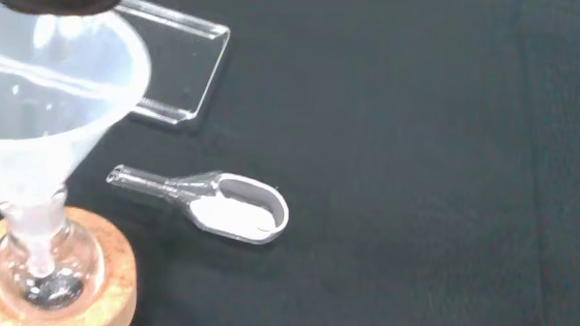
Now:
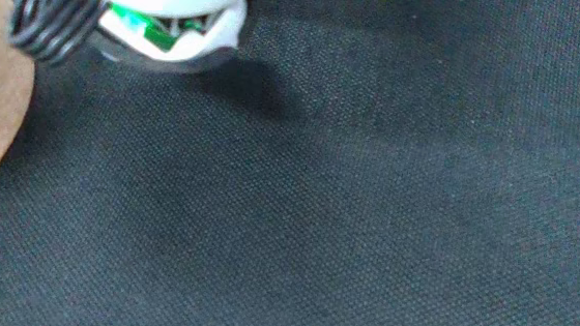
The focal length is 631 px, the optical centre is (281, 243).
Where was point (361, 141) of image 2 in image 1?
[256, 324]
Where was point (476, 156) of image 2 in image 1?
out of view
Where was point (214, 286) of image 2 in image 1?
out of view
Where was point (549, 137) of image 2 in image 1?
[316, 325]
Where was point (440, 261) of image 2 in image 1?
out of view
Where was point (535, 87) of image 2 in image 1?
[313, 306]
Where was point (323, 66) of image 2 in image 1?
[242, 293]
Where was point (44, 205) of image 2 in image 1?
out of view
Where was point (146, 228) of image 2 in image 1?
out of view
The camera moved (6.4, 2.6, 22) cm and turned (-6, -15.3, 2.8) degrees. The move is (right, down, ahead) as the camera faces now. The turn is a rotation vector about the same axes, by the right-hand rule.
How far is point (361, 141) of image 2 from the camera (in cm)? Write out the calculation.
In image 1: (256, 324)
Lens distortion: small
Without the rotation = (256, 324) rotated by (6, 15.3, -2.8) degrees = (429, 255)
Disparity in y = 255 - 141 = 114 px
Pixels from centre = 255 - 243 = 12 px
Depth = (focal length * move down - pixels from centre * move ahead) / disparity = (631 * 2.6 - 12 * 22) / 114 = (1640.6 - 264) / 114 = 1376.6 / 114 = 12.1 cm
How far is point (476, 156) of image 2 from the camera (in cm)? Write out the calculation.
In image 1: out of view, so can't triangulate
Depth by eye: about 11.4 cm
